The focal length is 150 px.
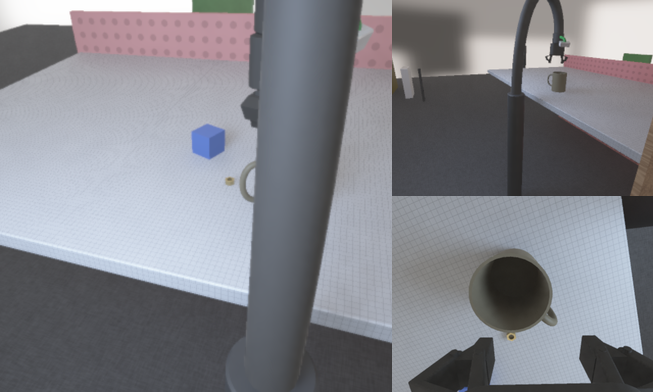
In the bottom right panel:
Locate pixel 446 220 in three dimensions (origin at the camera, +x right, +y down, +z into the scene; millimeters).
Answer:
(-113, -110, 231)

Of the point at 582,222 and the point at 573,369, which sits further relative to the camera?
the point at 573,369

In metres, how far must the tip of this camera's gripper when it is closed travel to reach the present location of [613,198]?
0.243

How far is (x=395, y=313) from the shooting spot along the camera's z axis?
0.278 meters

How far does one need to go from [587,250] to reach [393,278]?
0.323 meters

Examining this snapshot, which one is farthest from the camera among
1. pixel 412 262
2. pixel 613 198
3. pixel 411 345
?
pixel 411 345

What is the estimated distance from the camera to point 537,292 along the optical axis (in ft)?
0.726

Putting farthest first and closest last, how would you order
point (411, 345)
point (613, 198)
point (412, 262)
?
point (411, 345)
point (412, 262)
point (613, 198)

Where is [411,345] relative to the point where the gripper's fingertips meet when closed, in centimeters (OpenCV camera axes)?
(-22.6, 5.8, 18.4)

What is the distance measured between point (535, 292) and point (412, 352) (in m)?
0.272

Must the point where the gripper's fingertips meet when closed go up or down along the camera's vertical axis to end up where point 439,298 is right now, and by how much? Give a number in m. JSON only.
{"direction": "up", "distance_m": 0.033}

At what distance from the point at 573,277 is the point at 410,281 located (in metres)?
0.273

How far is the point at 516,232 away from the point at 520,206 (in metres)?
0.037

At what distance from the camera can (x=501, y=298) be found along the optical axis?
244 mm

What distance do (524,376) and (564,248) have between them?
26.8cm

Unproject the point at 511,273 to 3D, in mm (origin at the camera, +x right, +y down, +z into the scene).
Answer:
(-19, -34, 254)

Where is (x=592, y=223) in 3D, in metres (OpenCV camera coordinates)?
(0.106, -0.107, 0.235)

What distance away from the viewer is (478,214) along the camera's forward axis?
22.9 cm

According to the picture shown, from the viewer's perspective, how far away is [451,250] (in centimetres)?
24.5

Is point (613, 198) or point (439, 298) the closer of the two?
point (613, 198)

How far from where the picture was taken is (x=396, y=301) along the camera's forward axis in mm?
270

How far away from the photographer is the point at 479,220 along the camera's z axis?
9.13 inches

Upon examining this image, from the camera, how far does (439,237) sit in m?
0.238

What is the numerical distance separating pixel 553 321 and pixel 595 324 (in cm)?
14.7

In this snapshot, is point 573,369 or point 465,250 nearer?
point 465,250

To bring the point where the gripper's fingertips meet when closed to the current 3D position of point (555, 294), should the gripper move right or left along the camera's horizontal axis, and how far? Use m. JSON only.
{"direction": "right", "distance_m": 0.047}

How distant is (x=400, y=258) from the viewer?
24.7cm
